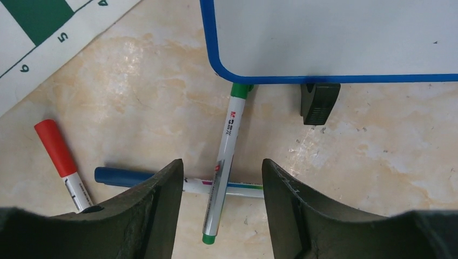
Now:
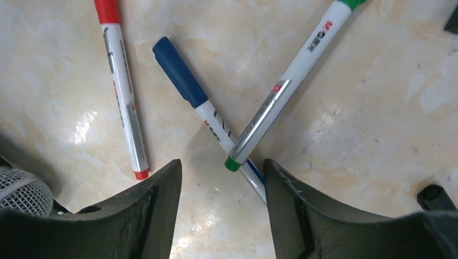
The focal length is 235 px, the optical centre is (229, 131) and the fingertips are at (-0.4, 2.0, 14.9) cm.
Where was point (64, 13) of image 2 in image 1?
[31, 173]
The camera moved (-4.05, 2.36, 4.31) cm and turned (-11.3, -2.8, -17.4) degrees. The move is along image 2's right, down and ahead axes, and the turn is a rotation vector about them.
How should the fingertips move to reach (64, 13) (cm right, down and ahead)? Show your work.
Match in image 1: (31, 173)
Lens distortion: small
With the camera's turn undone = (31, 173) rotated by (11.3, 2.8, 17.4) degrees = (52, 69)
Parallax in y = 69 - 13 = 56 px
Pixels from centre = 69 - 131 = -62 px
Depth = (focal length * move down - pixels from centre * move ahead) / parallax = (235 * 2.36 - (-62) * 4.31) / 56 = (554.6 - (-267.22)) / 56 = 821.82 / 56 = 14.7 cm
Right of the camera ≈ -10.5 cm
Down from the camera ≈ -7.5 cm
From the fingertips = (right, down, depth) - fingertips = (-10.5, -7.5, 14.7) - (-0.4, 2.0, 14.9) = (-10.1, -9.5, -0.2) cm
Between the fingers? no
